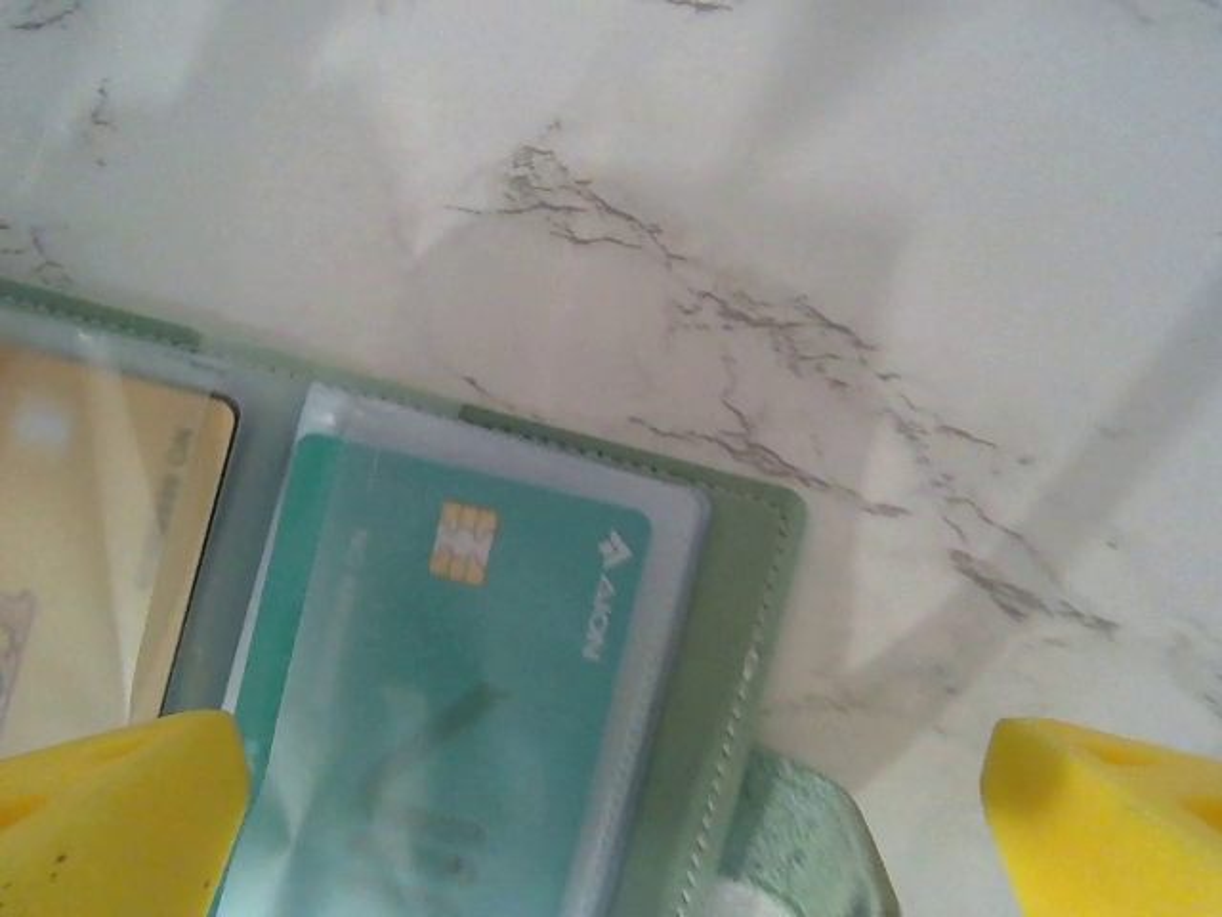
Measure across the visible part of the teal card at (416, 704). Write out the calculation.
True span: about 5.6 cm
Endpoints: (244, 668), (605, 745)
Span in pixels = sqrt((605 - 244)^2 + (745 - 668)^2) = 369 px
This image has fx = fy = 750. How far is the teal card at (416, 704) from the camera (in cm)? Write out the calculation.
Depth = focal length * true span / span in pixels = 750 * 5.6 / 369 = 11.4 cm
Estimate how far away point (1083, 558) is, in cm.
12.2
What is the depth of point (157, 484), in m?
0.12
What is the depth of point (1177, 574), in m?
0.12
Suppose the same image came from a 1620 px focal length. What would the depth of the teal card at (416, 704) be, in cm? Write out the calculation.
Depth = focal length * true span / span in pixels = 1620 * 5.6 / 369 = 24.6 cm
